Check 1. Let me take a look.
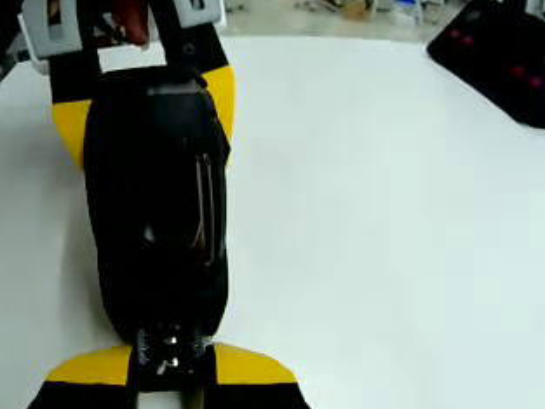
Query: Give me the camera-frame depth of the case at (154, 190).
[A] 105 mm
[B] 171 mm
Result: A
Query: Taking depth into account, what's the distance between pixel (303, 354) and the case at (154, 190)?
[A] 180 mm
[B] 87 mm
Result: B
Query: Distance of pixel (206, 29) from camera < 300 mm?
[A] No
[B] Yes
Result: B
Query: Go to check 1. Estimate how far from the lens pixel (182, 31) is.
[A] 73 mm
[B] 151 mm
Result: B
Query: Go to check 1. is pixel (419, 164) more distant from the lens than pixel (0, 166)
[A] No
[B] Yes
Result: B
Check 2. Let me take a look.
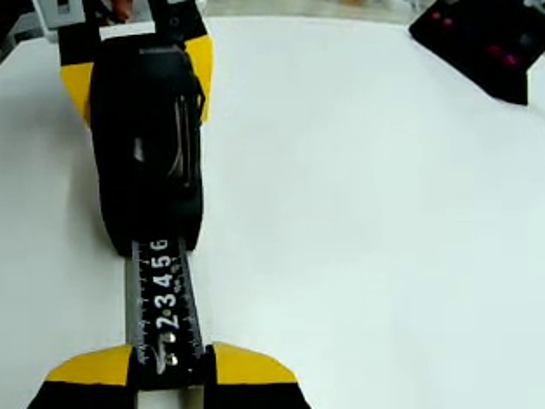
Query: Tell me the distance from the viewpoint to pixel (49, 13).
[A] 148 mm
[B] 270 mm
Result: A
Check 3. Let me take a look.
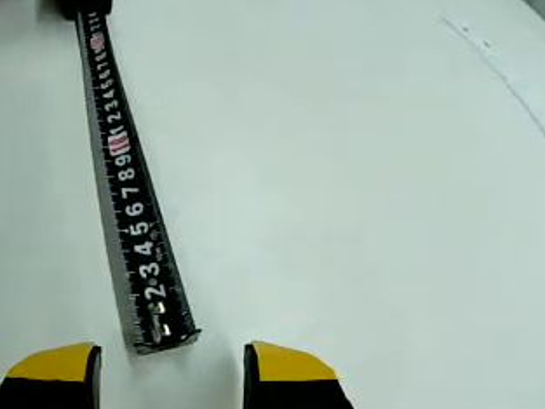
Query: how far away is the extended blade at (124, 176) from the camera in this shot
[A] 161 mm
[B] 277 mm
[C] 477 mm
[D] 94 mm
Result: A
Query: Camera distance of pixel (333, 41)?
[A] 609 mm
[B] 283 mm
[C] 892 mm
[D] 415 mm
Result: B
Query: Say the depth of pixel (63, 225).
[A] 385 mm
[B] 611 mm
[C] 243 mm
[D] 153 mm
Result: D
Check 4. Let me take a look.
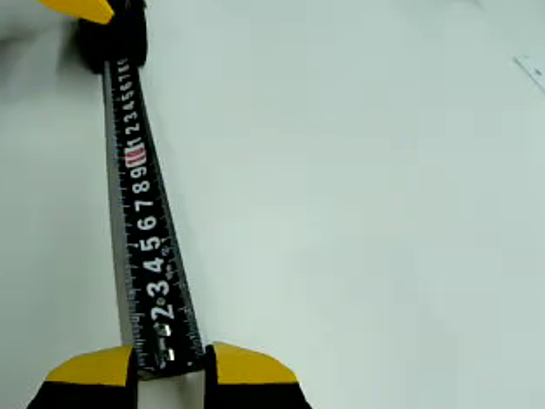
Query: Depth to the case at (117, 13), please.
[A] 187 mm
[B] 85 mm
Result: A
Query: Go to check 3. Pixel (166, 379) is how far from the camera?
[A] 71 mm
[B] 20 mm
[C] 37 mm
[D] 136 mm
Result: D
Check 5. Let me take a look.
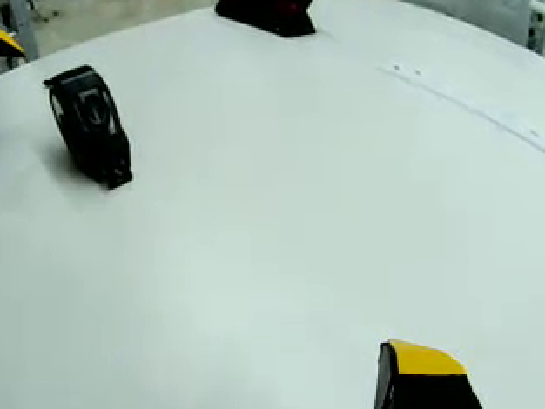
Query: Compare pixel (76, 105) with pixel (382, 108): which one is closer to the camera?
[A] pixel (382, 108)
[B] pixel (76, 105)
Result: B
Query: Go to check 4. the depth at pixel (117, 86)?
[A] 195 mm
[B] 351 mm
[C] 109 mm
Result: A
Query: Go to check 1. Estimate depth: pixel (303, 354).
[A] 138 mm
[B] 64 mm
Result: A
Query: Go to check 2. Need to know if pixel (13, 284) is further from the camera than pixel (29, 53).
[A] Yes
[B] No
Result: B
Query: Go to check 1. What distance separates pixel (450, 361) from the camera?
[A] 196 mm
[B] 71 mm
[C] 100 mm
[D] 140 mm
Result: D
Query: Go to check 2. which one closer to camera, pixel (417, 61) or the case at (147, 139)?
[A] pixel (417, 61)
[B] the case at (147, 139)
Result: B
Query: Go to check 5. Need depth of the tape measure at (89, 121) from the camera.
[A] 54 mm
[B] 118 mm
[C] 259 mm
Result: C
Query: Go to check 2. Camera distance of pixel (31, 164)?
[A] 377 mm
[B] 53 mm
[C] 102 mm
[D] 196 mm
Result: D
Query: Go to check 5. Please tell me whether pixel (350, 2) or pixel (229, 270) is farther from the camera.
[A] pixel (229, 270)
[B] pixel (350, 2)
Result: B
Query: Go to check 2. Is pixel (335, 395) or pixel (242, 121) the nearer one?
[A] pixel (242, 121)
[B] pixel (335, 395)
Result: B
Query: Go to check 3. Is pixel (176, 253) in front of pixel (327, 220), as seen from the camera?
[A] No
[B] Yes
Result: B
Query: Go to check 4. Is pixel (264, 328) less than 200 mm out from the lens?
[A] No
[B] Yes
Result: B
